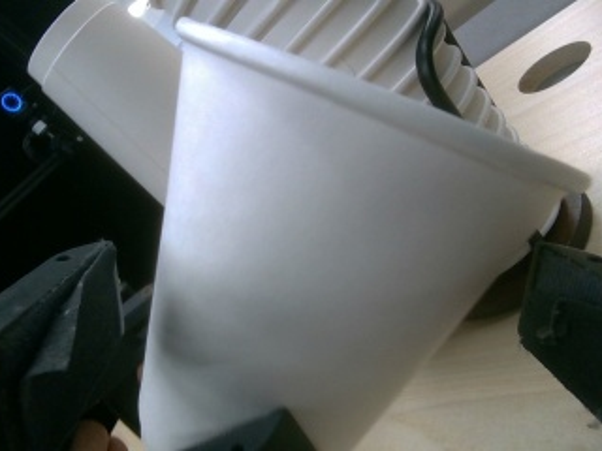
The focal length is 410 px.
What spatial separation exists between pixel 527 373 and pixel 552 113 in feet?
0.620

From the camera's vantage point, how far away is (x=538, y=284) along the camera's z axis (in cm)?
8.3

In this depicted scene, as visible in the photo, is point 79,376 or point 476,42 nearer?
point 79,376

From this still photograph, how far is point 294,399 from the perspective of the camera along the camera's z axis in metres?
0.074

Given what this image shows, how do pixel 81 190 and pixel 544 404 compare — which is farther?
pixel 81 190

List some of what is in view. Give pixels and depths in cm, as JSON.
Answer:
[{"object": "cup", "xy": [333, 282], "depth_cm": 6.4}]

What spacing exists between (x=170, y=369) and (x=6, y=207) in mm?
1507

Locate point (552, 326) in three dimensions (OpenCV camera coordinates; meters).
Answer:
(0.047, 0.019, 0.080)

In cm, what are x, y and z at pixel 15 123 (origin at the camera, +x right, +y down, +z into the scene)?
(-98.1, -35.3, 134.6)

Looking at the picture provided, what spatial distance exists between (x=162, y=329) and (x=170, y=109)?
151 mm

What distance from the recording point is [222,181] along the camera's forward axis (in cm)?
6.7

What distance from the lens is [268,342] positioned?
0.230 ft

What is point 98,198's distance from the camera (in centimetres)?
145.3

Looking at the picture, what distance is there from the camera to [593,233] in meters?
0.203

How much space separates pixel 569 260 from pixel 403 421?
0.532 ft

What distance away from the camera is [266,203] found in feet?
0.207

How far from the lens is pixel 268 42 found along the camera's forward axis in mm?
157
